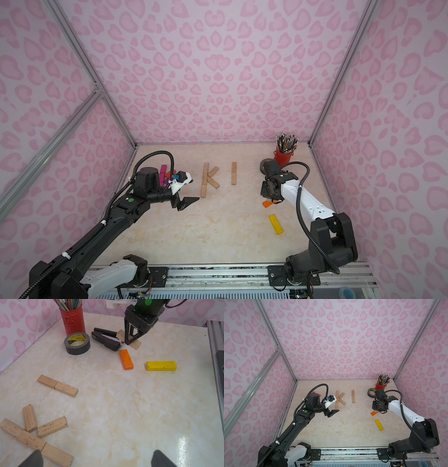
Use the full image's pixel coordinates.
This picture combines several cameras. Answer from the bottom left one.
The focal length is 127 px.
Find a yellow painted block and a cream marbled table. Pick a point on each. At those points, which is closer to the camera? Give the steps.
Yellow painted block: at (161, 365), depth ≈ 41.5 cm
Cream marbled table: at (115, 413), depth ≈ 35.1 cm
Depths: 35.1 < 41.5
Answer: cream marbled table
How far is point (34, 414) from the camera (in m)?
0.361
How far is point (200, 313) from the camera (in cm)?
54.8
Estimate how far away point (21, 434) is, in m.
0.324
